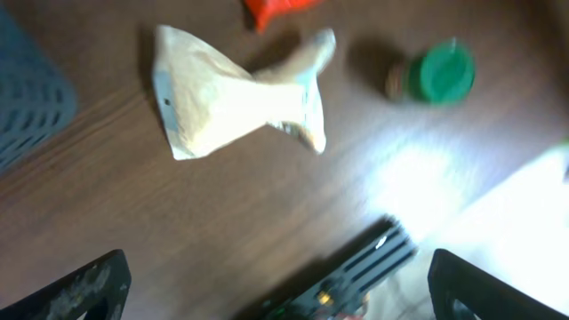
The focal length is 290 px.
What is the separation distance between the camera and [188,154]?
0.366 m

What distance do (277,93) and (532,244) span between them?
0.477 m

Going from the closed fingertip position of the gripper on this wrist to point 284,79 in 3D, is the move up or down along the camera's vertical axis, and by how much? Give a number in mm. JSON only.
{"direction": "up", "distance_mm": 118}

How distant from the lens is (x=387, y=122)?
0.398 meters

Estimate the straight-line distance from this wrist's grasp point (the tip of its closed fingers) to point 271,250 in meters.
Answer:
0.318

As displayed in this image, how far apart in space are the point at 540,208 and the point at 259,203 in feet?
1.449

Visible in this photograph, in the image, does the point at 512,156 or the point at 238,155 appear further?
the point at 512,156

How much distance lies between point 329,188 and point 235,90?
0.190 m

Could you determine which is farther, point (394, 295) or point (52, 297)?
point (394, 295)

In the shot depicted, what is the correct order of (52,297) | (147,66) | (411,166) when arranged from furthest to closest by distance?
(411,166), (147,66), (52,297)

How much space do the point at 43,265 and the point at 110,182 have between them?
137 millimetres

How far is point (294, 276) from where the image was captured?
40.8cm

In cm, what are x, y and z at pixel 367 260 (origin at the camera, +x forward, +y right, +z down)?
(40.1, 11.9, 14.1)

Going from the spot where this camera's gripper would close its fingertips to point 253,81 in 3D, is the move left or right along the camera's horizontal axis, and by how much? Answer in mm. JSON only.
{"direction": "left", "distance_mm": 29}

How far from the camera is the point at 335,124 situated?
0.389 m

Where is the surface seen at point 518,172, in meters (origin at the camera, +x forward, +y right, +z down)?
(0.435, 0.361, 0.021)

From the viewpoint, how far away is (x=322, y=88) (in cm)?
38.1

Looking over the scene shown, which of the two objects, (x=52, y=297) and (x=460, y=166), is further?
(x=460, y=166)

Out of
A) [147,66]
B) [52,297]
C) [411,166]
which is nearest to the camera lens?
[52,297]

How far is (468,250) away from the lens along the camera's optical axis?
17.34 inches

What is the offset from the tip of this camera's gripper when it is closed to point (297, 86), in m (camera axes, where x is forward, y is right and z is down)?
(0.206, 0.016, -0.110)

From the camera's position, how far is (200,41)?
0.307m

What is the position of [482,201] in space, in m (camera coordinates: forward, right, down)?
(0.433, 0.303, 0.064)

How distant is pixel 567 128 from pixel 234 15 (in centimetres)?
51.8

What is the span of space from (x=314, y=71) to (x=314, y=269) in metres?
0.272

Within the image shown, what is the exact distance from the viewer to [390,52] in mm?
387

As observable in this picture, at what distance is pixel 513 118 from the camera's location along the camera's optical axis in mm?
423
